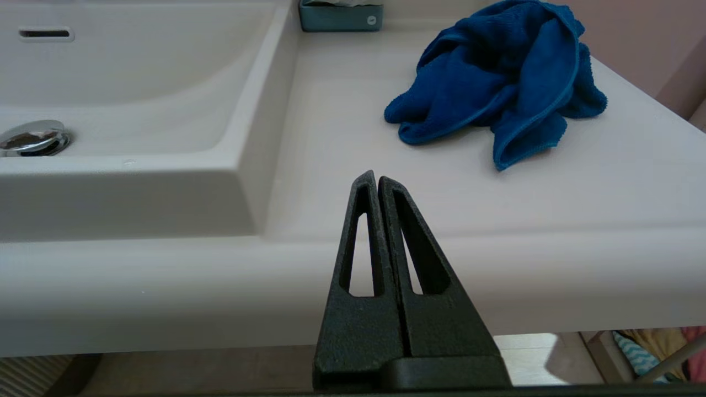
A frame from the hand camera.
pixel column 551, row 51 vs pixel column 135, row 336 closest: pixel column 135, row 336
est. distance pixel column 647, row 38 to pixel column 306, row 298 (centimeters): 77.4
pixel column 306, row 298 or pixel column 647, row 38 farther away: pixel column 647, row 38
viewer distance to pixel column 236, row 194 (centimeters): 20.3
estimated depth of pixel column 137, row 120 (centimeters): 44.8
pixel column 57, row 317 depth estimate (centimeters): 20.0
